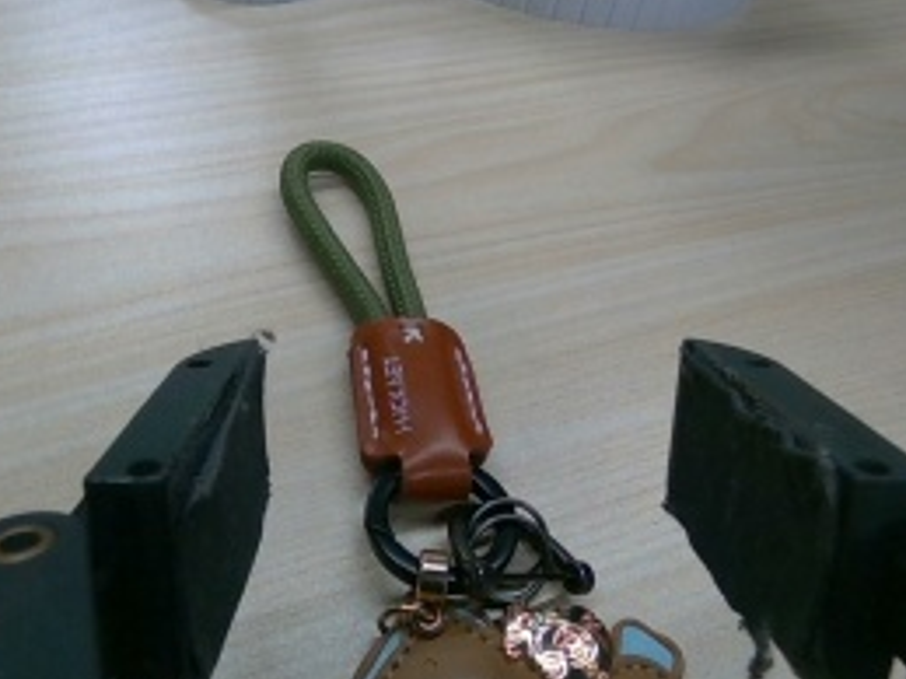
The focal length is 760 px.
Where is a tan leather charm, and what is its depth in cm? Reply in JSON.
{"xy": [421, 421], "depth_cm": 14.0}
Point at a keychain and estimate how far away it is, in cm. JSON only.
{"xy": [498, 677], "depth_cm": 11.6}
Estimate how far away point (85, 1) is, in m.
0.250
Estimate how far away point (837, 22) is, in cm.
30.5
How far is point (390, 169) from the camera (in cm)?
20.8
